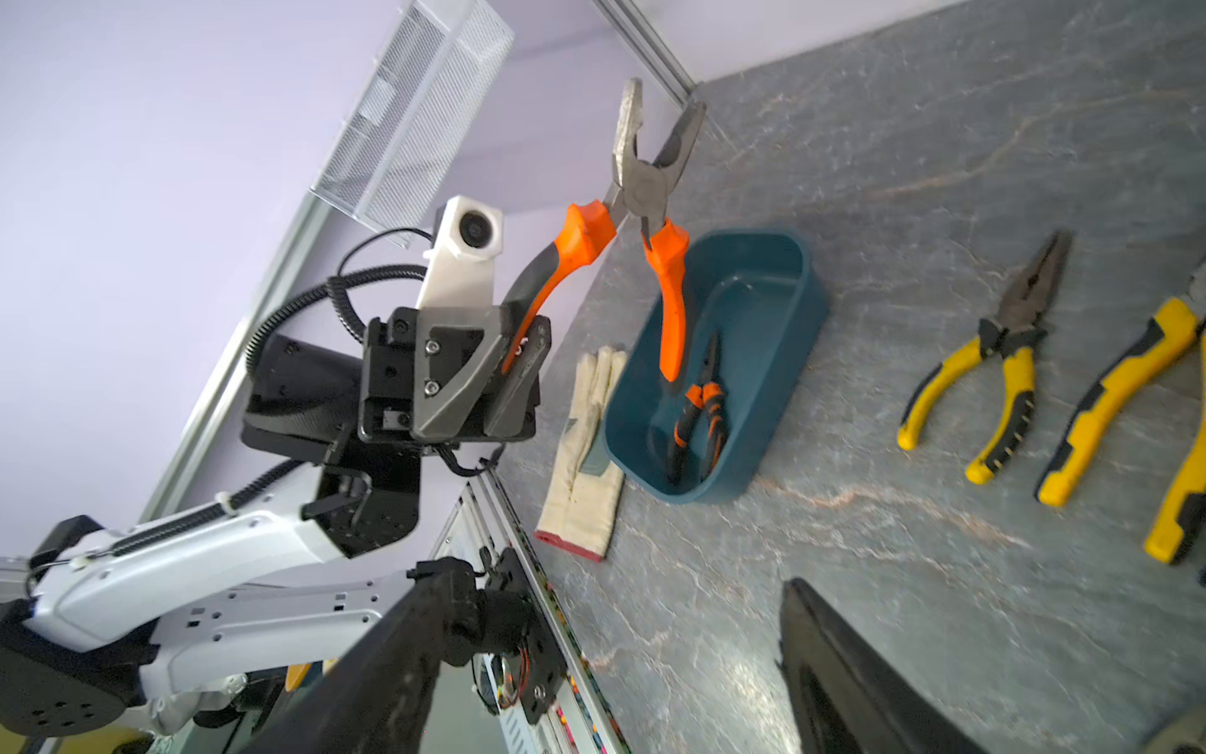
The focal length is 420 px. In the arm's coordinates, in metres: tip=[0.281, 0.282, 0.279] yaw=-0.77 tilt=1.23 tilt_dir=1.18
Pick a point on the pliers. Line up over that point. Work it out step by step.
Pliers: at (1011, 333)
Spot straight below the gripper: (938, 654)
Gap right in the image ≈ 0.102 m
Gap up in the image ≈ 0.158 m
Image right, in the arm's axes = (cos(yaw), sin(yaw)) = (cos(-0.77), sin(-0.77)) = (0.718, -0.696)
Image up, in the arm's axes = (-sin(yaw), cos(yaw)) = (0.696, 0.718)
Move = gap right × image right + gap up × image up = 0.102 × (0.718, -0.696) + 0.158 × (0.696, 0.718) = (0.183, 0.042) m
Target = tip + move = (0.281, 0.282) + (0.183, 0.042) = (0.464, 0.324) m
Distance to move = √(0.183² + 0.042²) = 0.188 m
Lined up before moving (within 0.02 m)? 0.188 ≥ 0.02, so no
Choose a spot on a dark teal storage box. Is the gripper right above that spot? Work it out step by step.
Dark teal storage box: at (751, 286)
Spot straight below the gripper: (938, 654)
Gap right in the image ≈ -0.053 m
Gap up in the image ≈ 0.309 m
Image right, in the arm's axes = (cos(yaw), sin(yaw)) = (cos(-0.77), sin(-0.77)) = (0.718, -0.696)
Image up, in the arm's axes = (-sin(yaw), cos(yaw)) = (0.696, 0.718)
Move = gap right × image right + gap up × image up = -0.053 × (0.718, -0.696) + 0.309 × (0.696, 0.718) = (0.177, 0.259) m
Target = tip + move = (0.281, 0.282) + (0.177, 0.259) = (0.458, 0.541) m
Distance to move = √(0.177² + 0.259²) = 0.314 m
Lined up (within 0.02 m)? 0.314 ≥ 0.02, so no
